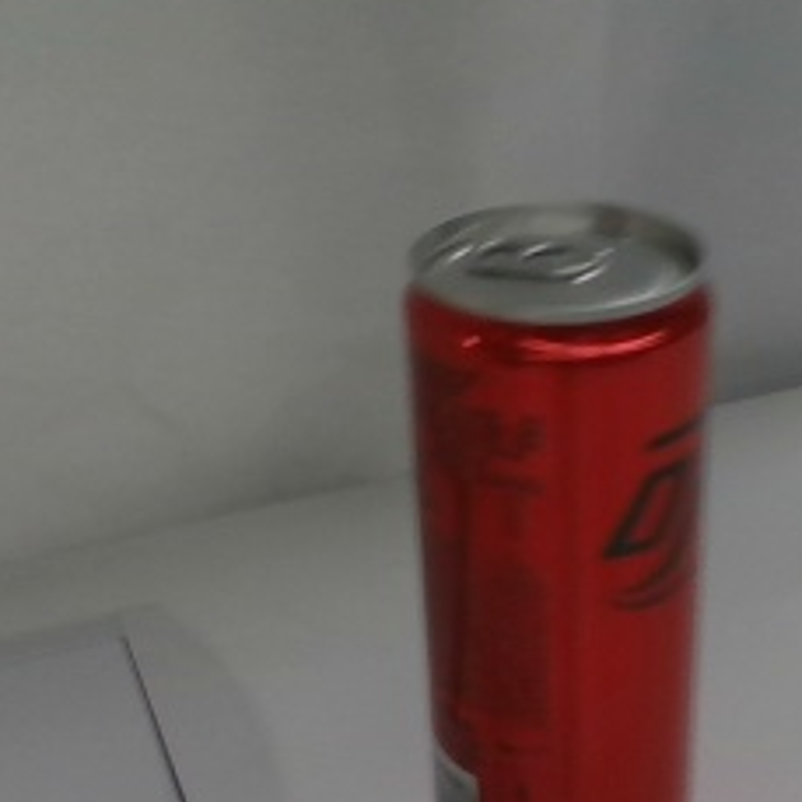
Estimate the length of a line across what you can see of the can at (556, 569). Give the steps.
Physical span ≈ 5.3 cm
Endpoints: (425, 569), (698, 569)
Span in pixels = 698 − 425 = 273 px
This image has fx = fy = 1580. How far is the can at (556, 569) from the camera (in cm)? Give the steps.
Depth = focal length × physical span / span in pixels = 1580 × 5.3 / 273 = 30.7 cm
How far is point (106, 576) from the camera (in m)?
0.47
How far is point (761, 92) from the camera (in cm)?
50.8
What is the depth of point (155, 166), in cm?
43.7
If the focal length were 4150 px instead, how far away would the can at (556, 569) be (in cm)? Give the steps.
Depth = focal length × physical span / span in pixels = 4150 × 5.3 / 273 = 80.6 cm
